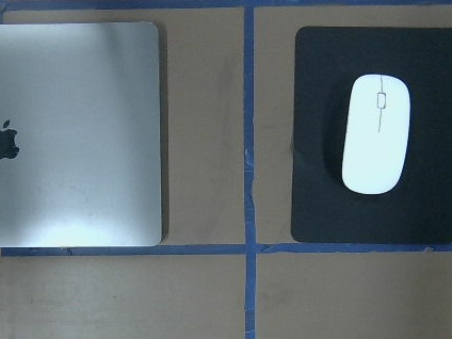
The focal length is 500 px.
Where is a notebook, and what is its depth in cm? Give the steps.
Pixel: (16, 52)
Opposite edges: (18, 25), (23, 248)
Size in pixels = sqrt((23 - 18)**2 + (248 - 25)**2) = 223 px
Physical size ~ 21.5 cm
Depth = focal length * physical size / size in pixels = 500 * 21.5 / 223 = 48.2 cm
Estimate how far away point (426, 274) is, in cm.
50.3
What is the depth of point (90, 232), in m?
0.492
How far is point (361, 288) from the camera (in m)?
0.504
